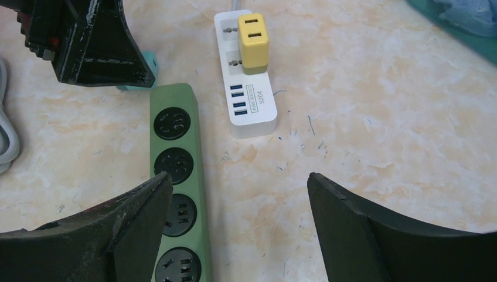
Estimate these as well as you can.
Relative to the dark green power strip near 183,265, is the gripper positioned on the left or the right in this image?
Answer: right
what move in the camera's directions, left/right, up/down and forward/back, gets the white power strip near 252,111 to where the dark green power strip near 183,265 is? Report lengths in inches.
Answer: left 2 in, down 5 in, back 2 in
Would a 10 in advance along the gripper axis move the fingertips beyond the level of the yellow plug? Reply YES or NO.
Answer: YES
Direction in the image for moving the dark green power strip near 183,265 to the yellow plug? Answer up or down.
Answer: up
